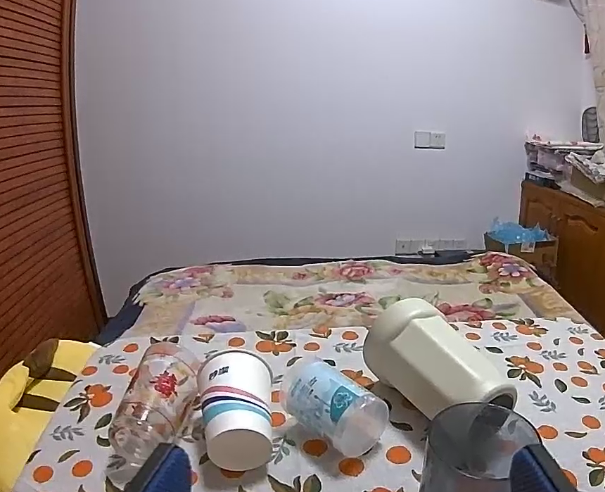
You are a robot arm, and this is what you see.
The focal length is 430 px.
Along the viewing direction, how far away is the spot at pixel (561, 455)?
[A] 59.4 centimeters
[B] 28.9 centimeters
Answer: [B] 28.9 centimeters
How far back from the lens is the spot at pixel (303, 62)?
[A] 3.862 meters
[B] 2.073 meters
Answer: [B] 2.073 meters
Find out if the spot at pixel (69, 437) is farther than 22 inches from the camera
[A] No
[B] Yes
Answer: [A] No
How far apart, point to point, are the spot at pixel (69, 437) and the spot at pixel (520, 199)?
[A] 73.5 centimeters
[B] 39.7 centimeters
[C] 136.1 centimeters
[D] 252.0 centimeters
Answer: [D] 252.0 centimeters
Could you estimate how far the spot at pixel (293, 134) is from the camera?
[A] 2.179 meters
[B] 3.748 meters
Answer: [A] 2.179 meters
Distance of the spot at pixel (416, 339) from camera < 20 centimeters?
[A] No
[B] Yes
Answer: [A] No
